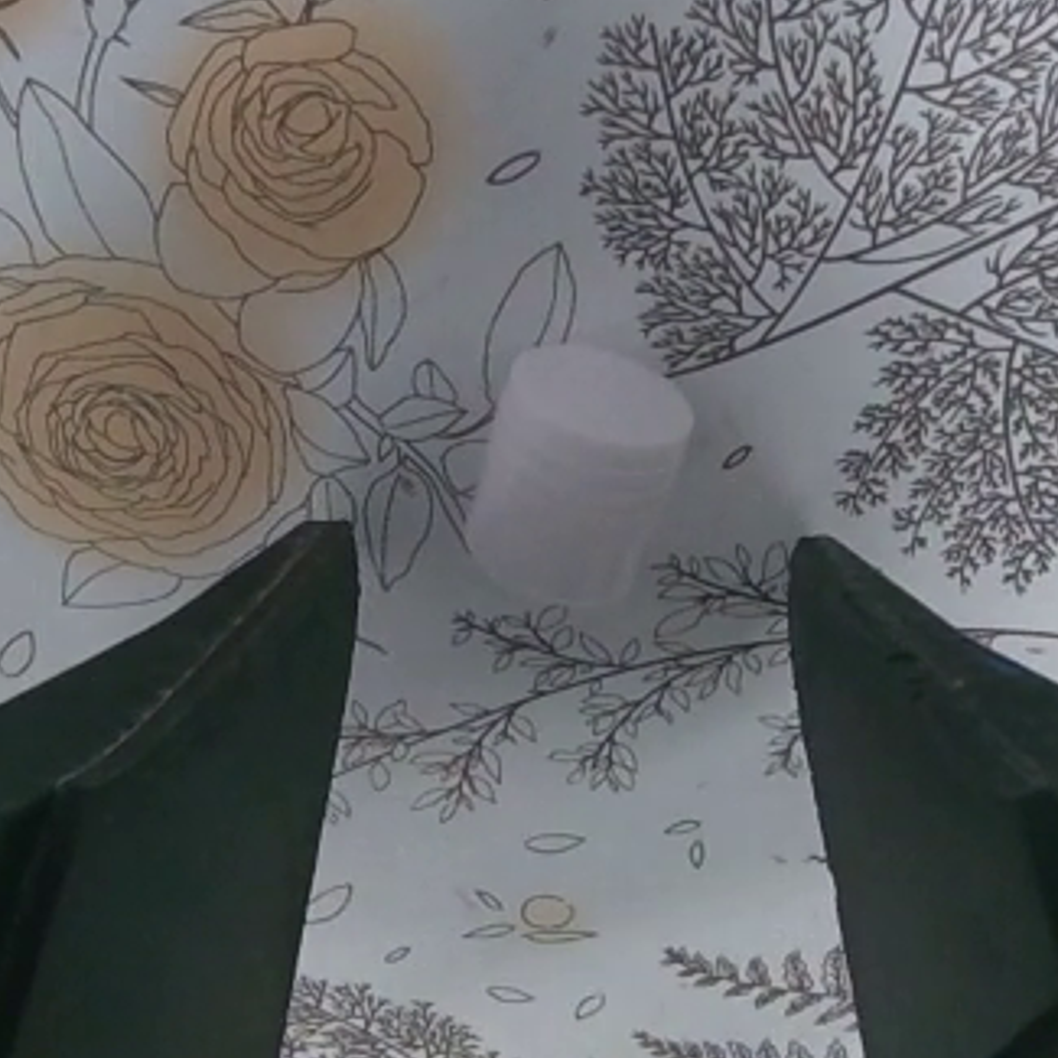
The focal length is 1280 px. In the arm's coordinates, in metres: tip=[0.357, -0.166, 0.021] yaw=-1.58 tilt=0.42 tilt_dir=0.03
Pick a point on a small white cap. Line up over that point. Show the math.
Small white cap: at (594, 431)
Going straight down, the gripper lands at: (569, 545)
Error right in the image ≈ 0.003 m
Error up in the image ≈ 0.016 m
Image right, in the arm's axes = (cos(yaw), sin(yaw)) = (cos(-1.58), sin(-1.58)) = (-0.009, -1.000)
Image up, in the arm's axes = (-sin(yaw), cos(yaw)) = (1.000, -0.009)
Move = error right × image right + error up × image up = 0.003 × (-0.009, -1.000) + 0.016 × (1.000, -0.009) = (0.016, -0.003) m
Goal = tip + move = (0.357, -0.166) + (0.016, -0.003) = (0.373, -0.169) m
Length of the move = √(0.016² + (-0.003)²) = 0.016 m
Lined up before moving (within 0.02 m)? 0.016 < 0.02, so yes
